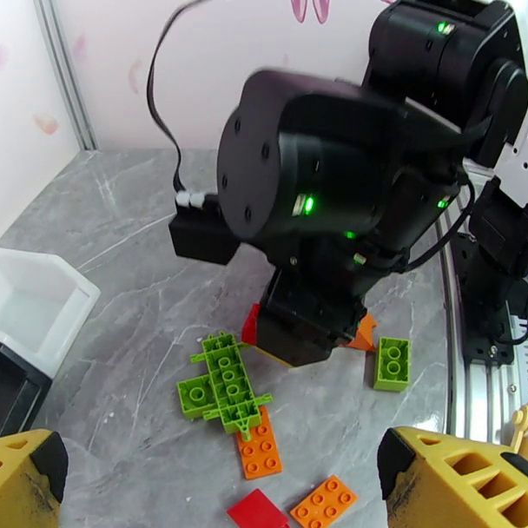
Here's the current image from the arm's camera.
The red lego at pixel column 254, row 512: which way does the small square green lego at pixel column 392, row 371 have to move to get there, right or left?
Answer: left
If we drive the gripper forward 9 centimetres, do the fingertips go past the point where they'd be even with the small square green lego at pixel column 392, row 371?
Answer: no
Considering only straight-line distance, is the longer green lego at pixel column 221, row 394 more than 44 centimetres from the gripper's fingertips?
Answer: no
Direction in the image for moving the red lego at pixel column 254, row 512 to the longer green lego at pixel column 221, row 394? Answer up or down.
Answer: up
